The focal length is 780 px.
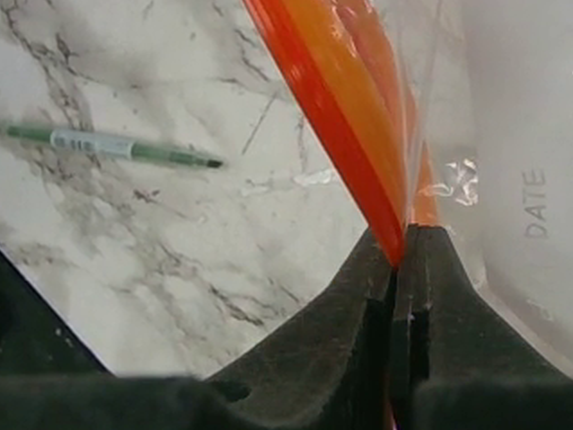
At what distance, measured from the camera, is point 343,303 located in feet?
0.34

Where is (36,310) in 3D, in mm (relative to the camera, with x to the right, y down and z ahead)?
(-117, 45, 413)

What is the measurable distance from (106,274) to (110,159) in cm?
5.4

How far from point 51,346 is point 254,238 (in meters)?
0.12

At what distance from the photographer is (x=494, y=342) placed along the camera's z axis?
86 millimetres

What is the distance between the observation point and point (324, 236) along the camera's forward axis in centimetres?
33.4

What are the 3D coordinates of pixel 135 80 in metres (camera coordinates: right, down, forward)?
(-0.069, -0.064, 0.381)

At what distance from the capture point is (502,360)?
3.20 inches

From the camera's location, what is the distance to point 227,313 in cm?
35.8

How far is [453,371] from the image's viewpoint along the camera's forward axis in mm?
79

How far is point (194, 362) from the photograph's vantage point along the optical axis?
0.37 meters

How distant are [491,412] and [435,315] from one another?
6.4cm

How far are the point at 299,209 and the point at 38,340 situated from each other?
15.5cm

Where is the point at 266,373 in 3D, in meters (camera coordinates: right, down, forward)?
(-0.001, 0.016, 0.081)

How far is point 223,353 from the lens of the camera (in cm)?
35.9

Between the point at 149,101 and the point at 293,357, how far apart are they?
1.000 ft

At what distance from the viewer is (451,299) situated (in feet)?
0.33
